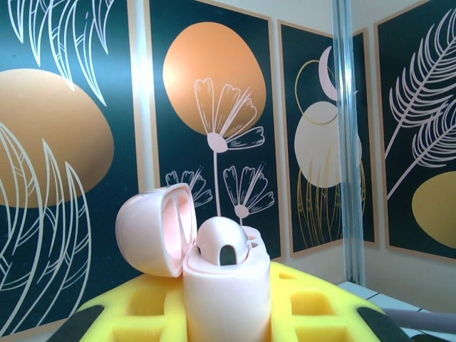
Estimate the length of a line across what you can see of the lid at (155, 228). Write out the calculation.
Actual span ≈ 2.2 cm
Edges: (150, 191), (163, 276)
Apparent span = sqrt((163 - 150)^2 + (276 - 191)^2) = 86 px
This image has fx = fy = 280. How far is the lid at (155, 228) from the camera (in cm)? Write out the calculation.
Depth = focal length * actual span / apparent span = 280 * 2.2 / 86 = 7.2 cm
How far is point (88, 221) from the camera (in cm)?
50.0
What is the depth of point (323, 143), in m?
0.820
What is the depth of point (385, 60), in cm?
75.3
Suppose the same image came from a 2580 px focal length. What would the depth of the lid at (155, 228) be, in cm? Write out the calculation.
Depth = focal length * actual span / apparent span = 2580 * 2.2 / 86 = 66.0 cm
